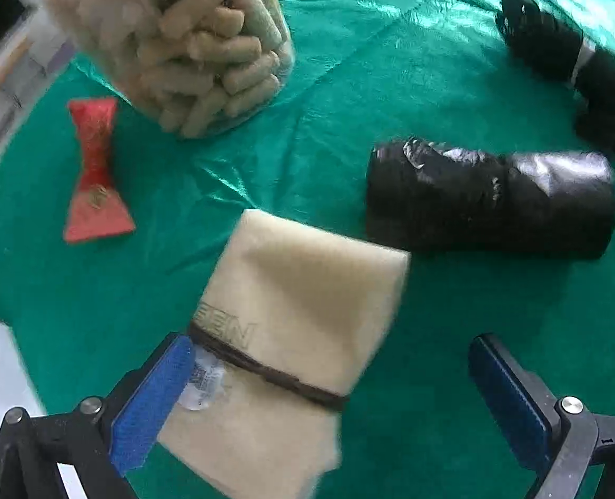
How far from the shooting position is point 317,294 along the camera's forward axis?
0.124 metres

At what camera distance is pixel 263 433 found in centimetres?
11.2

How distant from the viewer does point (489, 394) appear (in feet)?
0.290

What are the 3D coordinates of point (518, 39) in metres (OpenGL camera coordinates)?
(0.135, 0.138, -0.145)

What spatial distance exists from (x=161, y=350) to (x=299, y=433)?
5.9cm

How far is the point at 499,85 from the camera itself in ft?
0.544

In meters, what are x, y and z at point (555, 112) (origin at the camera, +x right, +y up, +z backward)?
(0.161, 0.090, -0.153)

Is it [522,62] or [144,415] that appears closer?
[144,415]

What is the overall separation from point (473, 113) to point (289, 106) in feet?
0.372

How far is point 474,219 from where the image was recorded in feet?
0.380

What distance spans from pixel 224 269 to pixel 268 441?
74 mm

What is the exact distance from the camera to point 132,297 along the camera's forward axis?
0.571ft

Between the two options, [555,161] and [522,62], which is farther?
[522,62]

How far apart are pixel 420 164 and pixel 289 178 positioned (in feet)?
0.255

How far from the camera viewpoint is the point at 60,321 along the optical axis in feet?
0.599

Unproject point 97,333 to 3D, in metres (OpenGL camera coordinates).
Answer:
(-0.136, -0.054, -0.173)

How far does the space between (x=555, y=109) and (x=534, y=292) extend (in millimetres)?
128

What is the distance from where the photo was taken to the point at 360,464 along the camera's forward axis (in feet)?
0.414

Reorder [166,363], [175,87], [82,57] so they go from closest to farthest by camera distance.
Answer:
[166,363] → [175,87] → [82,57]

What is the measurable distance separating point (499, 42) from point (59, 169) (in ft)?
1.256

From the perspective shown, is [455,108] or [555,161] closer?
[555,161]

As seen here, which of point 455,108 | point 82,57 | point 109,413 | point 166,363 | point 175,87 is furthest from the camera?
point 82,57

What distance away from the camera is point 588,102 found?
132mm
